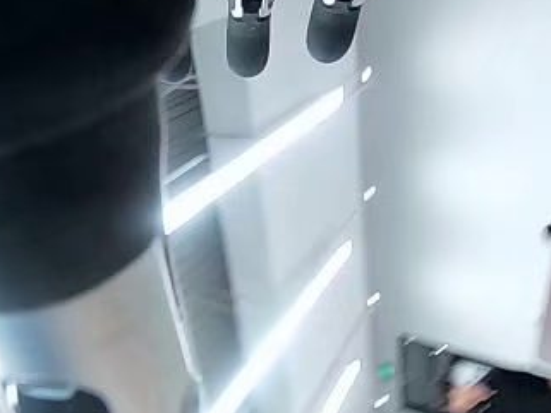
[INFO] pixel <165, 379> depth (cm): 8
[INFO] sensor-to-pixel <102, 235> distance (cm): 6
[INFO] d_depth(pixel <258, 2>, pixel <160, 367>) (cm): 10
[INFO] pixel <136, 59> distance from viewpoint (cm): 5
